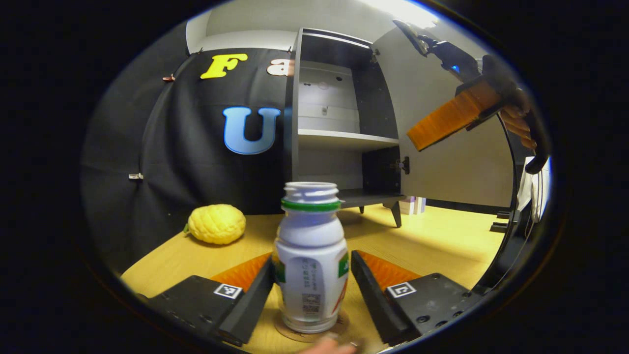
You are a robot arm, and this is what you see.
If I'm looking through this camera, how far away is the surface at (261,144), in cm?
77.6
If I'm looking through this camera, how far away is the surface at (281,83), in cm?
79.9
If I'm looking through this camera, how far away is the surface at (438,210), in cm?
65.2
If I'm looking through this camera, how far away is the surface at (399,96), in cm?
41.0
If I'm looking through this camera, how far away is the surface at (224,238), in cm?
36.0
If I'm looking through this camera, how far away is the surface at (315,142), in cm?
48.2
